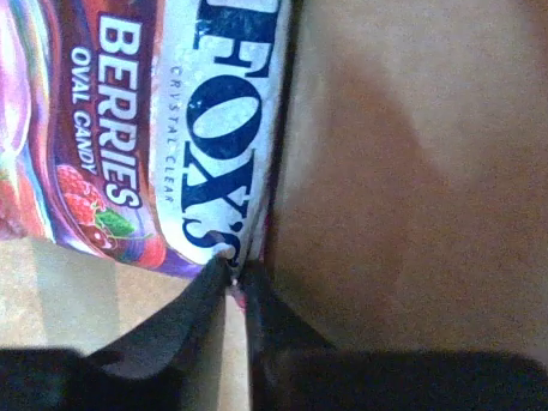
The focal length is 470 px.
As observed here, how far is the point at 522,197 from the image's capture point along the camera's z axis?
7.1cm

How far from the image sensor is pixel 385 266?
9.8 centimetres

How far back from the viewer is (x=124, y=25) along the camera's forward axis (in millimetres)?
114

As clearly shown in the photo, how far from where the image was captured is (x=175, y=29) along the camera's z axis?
11.0 cm

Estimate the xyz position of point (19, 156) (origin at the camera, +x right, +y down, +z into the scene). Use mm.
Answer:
(-82, -16, 147)

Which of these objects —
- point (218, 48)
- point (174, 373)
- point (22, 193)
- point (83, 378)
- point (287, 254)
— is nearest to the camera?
point (83, 378)

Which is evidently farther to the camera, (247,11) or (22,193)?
(22,193)

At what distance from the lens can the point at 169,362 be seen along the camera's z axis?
69 millimetres

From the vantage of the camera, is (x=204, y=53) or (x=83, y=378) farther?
(x=204, y=53)

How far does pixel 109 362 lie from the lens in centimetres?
6.8

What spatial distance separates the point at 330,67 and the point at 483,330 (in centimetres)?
6.4

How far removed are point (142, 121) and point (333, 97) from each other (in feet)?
0.168

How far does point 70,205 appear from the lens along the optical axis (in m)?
0.147

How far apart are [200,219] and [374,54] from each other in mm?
65

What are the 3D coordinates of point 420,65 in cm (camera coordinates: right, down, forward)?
(2.6, -2.5, 8.4)

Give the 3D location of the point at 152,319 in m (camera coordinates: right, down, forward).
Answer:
(-0.025, 0.023, 0.094)

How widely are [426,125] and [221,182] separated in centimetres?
5.9

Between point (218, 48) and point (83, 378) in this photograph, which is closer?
point (83, 378)

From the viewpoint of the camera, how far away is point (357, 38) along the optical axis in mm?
98

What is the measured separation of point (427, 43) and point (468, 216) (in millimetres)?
31

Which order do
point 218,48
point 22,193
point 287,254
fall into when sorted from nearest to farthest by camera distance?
point 218,48
point 287,254
point 22,193

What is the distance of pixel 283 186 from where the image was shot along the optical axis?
13.2 cm

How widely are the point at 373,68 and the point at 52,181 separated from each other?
0.346 ft
